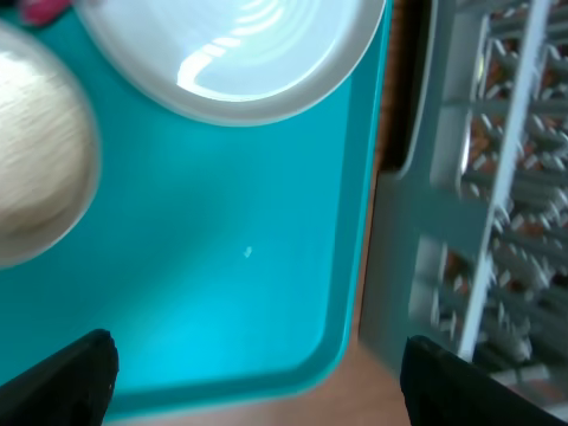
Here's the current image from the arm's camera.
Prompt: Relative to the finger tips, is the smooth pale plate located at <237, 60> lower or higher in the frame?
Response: higher

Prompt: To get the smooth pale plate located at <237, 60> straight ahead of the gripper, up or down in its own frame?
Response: up

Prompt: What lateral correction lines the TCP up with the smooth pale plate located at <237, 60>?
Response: 1.4 centimetres to the left

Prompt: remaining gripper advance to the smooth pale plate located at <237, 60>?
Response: 18.8 centimetres

